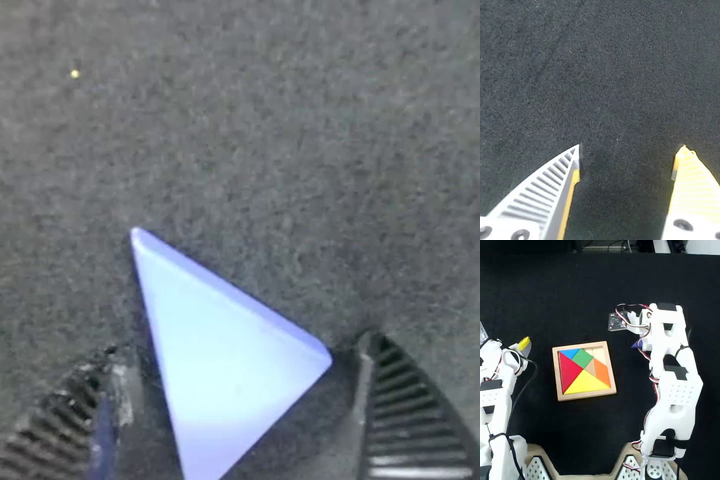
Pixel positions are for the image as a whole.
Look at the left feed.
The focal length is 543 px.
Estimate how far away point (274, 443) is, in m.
0.147
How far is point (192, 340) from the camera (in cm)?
12.1
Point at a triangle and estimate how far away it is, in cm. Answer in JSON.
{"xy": [215, 348], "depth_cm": 12.2}
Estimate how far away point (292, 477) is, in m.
0.153
